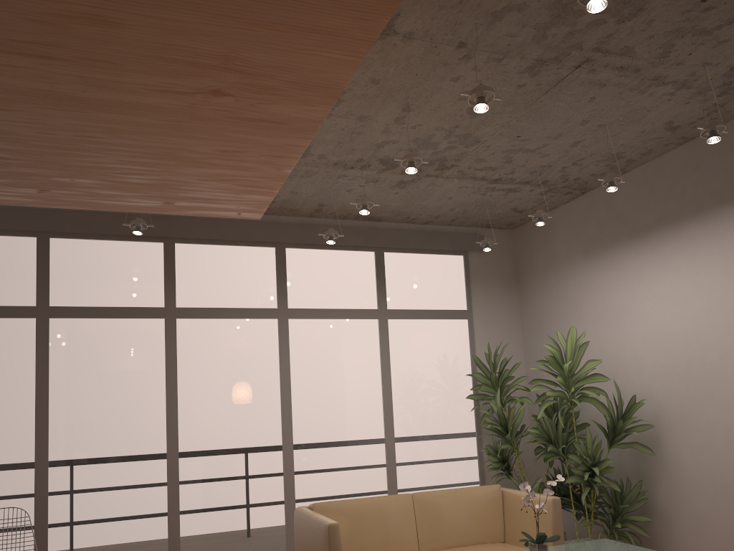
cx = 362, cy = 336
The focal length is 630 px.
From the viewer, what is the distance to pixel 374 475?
20.0 ft

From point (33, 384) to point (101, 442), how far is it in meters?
0.72

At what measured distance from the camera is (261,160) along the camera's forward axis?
282 centimetres

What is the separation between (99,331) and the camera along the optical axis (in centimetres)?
541

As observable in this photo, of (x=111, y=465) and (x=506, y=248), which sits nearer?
(x=111, y=465)

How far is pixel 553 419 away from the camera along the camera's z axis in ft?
17.0

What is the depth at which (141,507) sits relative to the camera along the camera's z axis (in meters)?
5.34

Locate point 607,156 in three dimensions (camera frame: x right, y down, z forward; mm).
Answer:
(1946, -1435, 5022)

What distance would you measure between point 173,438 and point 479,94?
387 centimetres

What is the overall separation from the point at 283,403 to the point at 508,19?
12.4ft

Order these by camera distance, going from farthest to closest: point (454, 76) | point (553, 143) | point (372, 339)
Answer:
1. point (372, 339)
2. point (553, 143)
3. point (454, 76)

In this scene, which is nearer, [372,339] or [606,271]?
[606,271]

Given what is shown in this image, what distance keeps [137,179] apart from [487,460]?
4216mm

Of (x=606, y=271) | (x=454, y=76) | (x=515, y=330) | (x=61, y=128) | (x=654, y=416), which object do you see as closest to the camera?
(x=61, y=128)

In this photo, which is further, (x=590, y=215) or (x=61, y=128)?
(x=590, y=215)

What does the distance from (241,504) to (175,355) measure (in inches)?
57.0

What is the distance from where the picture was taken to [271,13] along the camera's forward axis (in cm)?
180

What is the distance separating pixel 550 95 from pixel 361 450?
11.7ft

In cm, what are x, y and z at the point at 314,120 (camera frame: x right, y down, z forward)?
(-19, -84, 247)

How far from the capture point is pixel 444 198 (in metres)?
5.84

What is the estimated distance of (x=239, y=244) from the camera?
19.4 feet

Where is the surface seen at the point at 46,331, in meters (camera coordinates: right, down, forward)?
(-2.63, -0.05, 5.26)

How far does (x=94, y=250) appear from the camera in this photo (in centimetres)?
547
